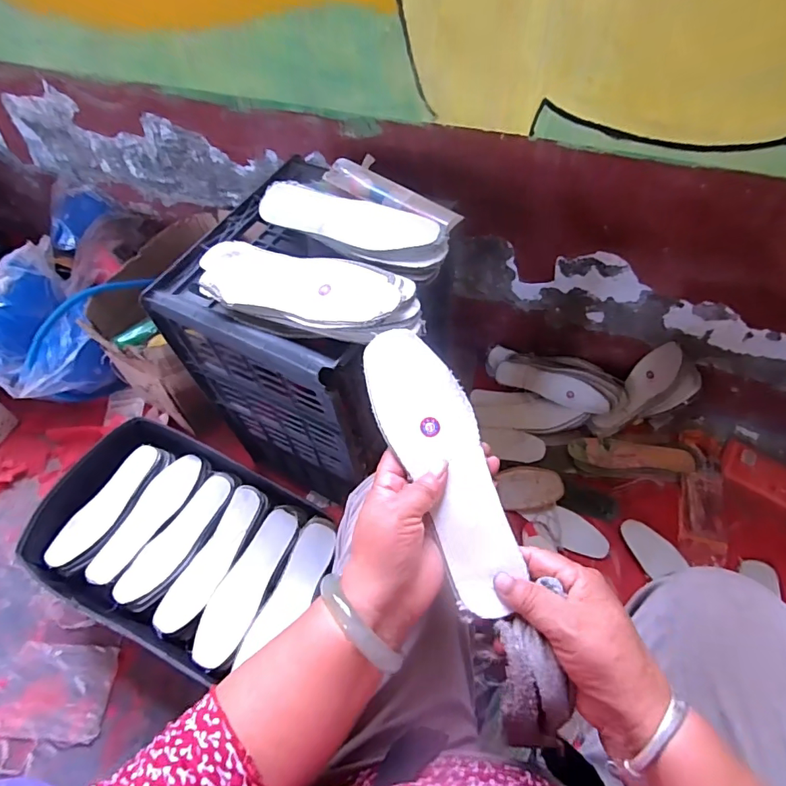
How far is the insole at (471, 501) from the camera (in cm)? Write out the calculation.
Endpoints: (378, 334), (509, 614)
Real size ≈ 23.3 cm
Size in pixels = √((509 - 378)² + (614 - 334)²) = 309 px
Focal length ≈ 470 px
Distance = focal length · real size / size in pixels = 470 · 23.3 / 309 = 35.4 cm
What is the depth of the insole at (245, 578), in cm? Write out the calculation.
Endpoints: (289, 508), (199, 666)
Real size ≈ 25.9 cm
Size in pixels = √((289 - 199)² + (666 - 508)²) = 182 px
Distance = focal length · real size / size in pixels = 470 · 25.9 / 182 = 66.9 cm
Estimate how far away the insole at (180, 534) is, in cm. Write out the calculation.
Endpoints: (230, 476), (125, 607)
Real size ≈ 26.3 cm
Size in pixels = √((230 - 125)² + (607 - 476)²) = 168 px
Distance = focal length · real size / size in pixels = 470 · 26.3 / 168 = 73.6 cm
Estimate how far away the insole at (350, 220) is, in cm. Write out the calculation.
Endpoints: (262, 197), (435, 242)
Real size ≈ 21.5 cm
Size in pixels = √((435 - 262)² + (242 - 197)²) = 179 px
Distance = focal length · real size / size in pixels = 470 · 21.5 / 179 = 56.5 cm
